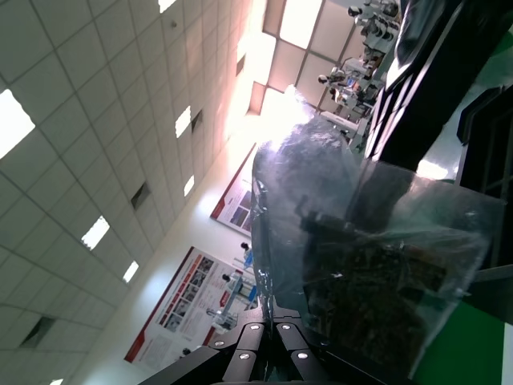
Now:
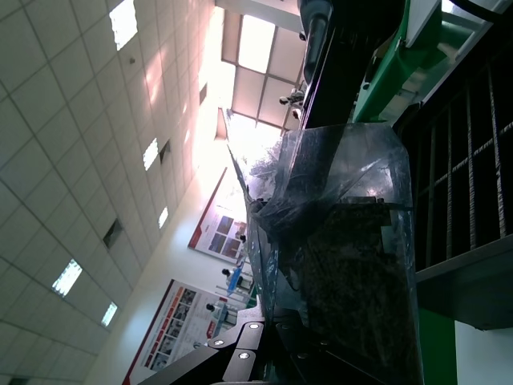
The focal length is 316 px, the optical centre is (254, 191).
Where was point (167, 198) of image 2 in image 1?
[195, 167]
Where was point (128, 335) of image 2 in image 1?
[146, 293]
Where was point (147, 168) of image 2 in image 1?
[178, 136]
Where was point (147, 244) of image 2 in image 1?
[171, 209]
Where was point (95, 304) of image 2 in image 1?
[119, 261]
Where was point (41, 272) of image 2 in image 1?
[72, 224]
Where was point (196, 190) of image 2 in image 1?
[224, 162]
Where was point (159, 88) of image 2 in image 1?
[197, 55]
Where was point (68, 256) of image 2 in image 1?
[98, 212]
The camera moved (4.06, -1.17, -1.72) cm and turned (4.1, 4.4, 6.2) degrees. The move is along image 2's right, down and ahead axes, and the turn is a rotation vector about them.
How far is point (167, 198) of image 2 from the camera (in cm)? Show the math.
Match in image 1: (195, 167)
Lens distortion: small
Without the rotation = (195, 167) rotated by (-4.1, -4.4, -6.2) degrees = (169, 197)
Parallax in x = 169 − 167 = 2 px, too small to triangulate
Depth by eye ≈ 829.8 cm
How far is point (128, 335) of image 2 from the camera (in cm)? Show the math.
Match in image 1: (146, 293)
Lens distortion: small
Without the rotation = (146, 293) rotated by (-4.1, -4.4, -6.2) degrees = (128, 335)
Parallax in x = 128 − 128 = 0 px, too small to triangulate
Depth by eye ≈ 742.5 cm
